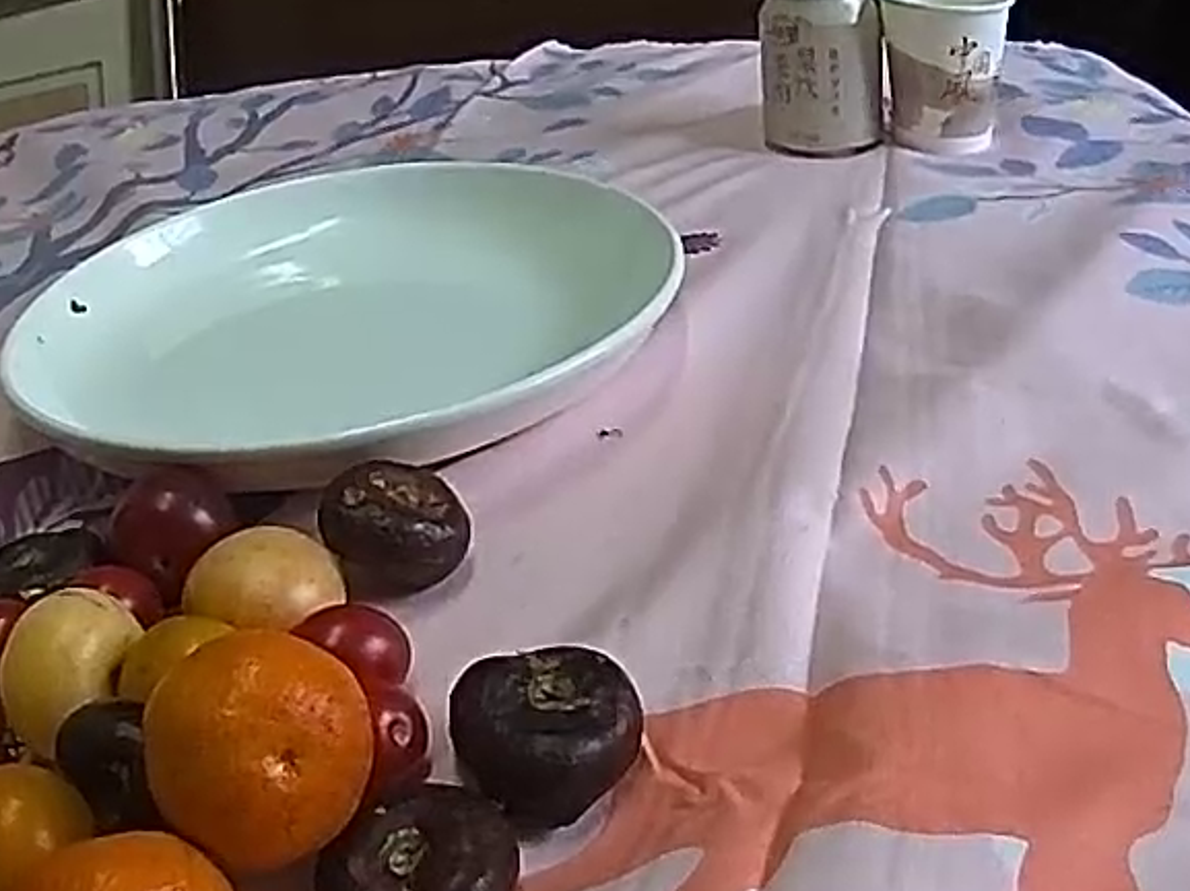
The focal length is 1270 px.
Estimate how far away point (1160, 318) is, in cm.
43.8
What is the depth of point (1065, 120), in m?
0.646
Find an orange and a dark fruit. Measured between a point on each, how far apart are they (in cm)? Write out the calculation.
Orange: pixel (258, 733), depth ≈ 23.5 cm
Dark fruit: pixel (419, 881), depth ≈ 24.4 cm
Difference in the image plane ≈ 4.2 cm
Depth difference = 24.4 − 23.5 = 0.9 cm
Distance = √(difference in the image plane² + depth difference²) = √(4.2² + 0.9²) = 4.3 cm
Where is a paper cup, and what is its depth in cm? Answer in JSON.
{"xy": [945, 25], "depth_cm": 58.2}
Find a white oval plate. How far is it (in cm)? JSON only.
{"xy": [293, 331], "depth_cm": 49.0}
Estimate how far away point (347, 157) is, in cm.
70.8
